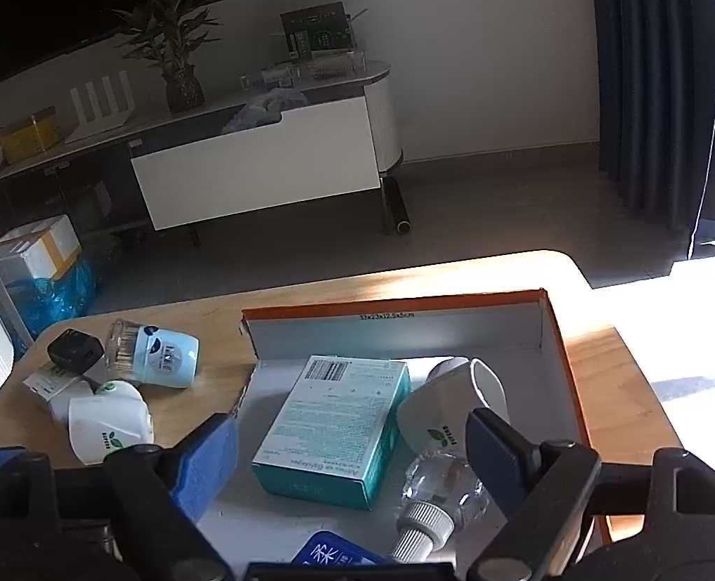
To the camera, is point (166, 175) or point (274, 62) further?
point (274, 62)

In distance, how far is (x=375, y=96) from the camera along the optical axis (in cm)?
124.2

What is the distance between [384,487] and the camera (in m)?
0.286

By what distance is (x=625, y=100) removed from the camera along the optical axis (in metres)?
1.232

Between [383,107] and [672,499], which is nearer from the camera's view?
[672,499]

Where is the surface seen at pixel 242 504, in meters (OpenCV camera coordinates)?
(-0.069, 0.130, 0.294)

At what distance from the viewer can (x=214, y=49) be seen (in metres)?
1.460

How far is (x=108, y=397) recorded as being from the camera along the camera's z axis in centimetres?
33.5

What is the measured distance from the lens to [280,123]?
115.6 centimetres

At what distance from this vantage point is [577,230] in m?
1.286

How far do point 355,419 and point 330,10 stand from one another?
1369 mm

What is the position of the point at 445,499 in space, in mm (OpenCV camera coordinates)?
(44, 104, 246)

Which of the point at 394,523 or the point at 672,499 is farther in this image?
the point at 394,523

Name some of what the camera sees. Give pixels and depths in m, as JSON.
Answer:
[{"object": "blue packet", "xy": [337, 553], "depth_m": 0.222}]

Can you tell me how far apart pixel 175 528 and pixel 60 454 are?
0.371m

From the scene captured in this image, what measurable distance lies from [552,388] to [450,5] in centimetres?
141.3

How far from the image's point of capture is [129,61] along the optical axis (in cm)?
143.2

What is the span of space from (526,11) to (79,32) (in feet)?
4.567
